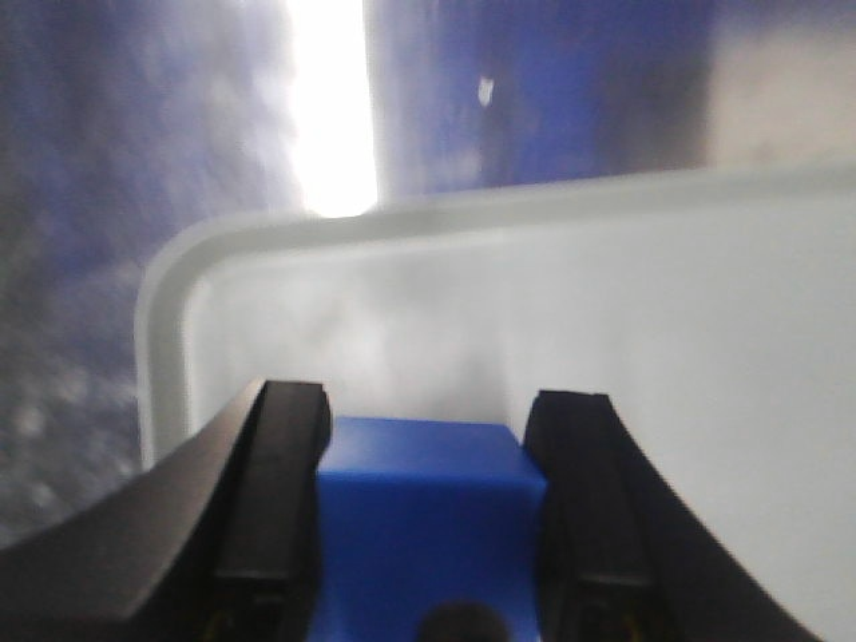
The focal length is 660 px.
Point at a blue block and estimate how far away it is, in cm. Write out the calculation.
Location: (428, 515)
Opposite edges: (320, 529), (535, 537)
Apparent size = √((535 − 320)² + (537 − 529)²) = 215 px
Real size ≈ 3.0 cm
Distance = focal length × real size ÷ apparent size = 660 × 3.0 ÷ 215 = 9.2 cm
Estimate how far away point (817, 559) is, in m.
0.240
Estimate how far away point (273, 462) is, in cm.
9.3
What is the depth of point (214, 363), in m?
0.219
